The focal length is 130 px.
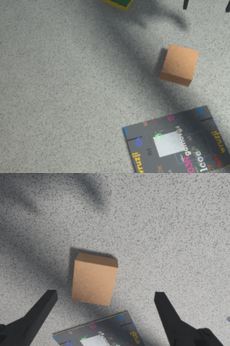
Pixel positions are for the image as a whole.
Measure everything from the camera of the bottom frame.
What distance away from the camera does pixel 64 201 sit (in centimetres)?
23.3

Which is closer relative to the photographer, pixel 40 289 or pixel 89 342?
pixel 40 289

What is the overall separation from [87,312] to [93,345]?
116 mm

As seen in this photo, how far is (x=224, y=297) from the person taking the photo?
32.4cm

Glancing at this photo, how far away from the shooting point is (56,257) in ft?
0.91

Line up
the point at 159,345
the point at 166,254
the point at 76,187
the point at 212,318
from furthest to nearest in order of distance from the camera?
the point at 159,345
the point at 212,318
the point at 166,254
the point at 76,187

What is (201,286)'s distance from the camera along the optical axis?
0.31m

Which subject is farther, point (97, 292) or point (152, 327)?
point (152, 327)

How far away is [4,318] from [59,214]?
318 millimetres

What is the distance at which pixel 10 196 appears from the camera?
229 mm

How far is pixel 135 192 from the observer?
229mm

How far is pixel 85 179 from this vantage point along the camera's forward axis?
22.0 cm

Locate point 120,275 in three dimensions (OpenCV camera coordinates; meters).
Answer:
(0.014, 0.035, 0.295)

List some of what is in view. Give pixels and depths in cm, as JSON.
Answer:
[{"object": "box", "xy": [94, 279], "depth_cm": 25.3}, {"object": "book", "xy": [102, 333], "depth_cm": 35.8}]

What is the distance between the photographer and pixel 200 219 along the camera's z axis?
248 millimetres

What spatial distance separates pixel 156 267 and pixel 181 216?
0.11m

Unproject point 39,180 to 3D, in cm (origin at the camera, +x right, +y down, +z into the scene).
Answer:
(-12.6, -13.1, 22.0)
